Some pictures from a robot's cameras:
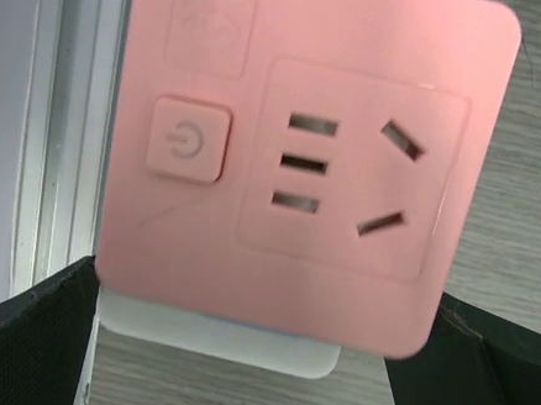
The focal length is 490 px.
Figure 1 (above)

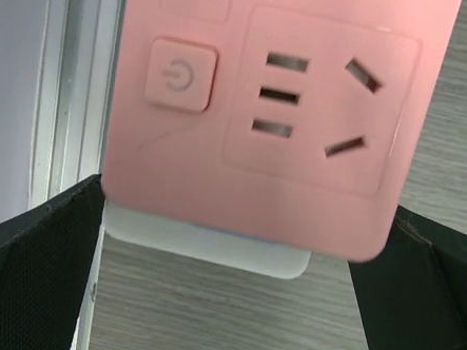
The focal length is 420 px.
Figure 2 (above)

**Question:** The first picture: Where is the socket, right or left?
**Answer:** Right

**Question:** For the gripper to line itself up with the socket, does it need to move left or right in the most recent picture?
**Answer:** Right

